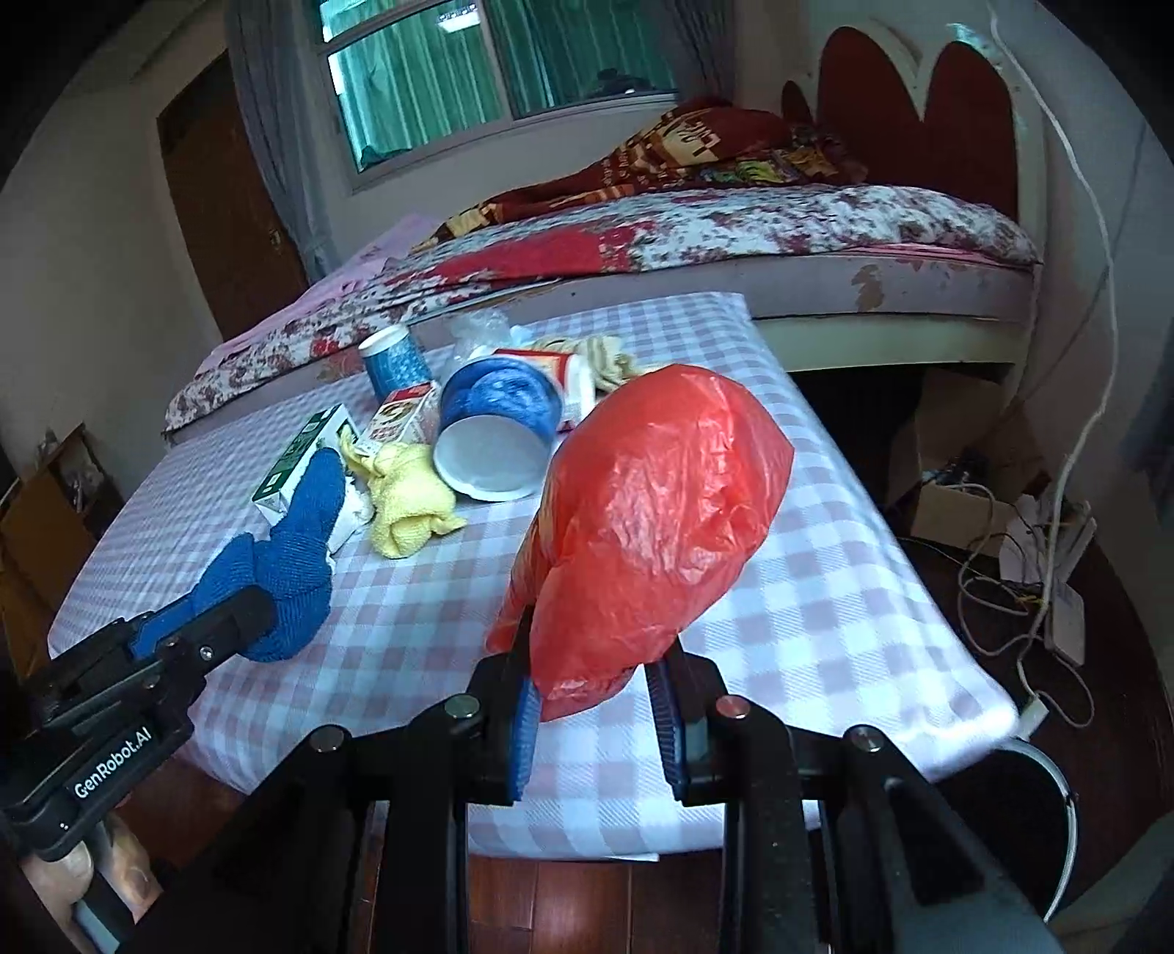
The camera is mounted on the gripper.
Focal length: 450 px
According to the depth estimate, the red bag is 8.9 centimeters from the camera.
